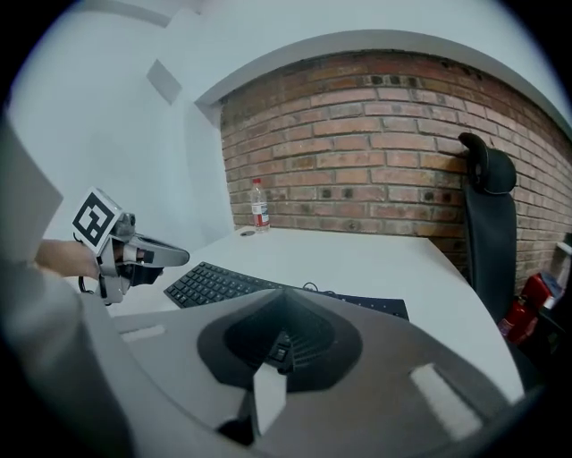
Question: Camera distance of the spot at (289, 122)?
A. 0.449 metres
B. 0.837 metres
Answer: A. 0.449 metres

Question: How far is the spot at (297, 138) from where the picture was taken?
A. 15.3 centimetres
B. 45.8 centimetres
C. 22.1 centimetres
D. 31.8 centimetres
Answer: B. 45.8 centimetres

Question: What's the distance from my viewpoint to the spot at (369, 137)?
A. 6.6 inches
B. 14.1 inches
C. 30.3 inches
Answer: B. 14.1 inches

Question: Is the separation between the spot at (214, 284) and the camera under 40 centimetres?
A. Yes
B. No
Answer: A. Yes

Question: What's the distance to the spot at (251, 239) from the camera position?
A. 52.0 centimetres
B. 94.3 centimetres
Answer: A. 52.0 centimetres

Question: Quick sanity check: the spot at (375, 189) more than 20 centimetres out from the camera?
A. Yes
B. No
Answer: A. Yes

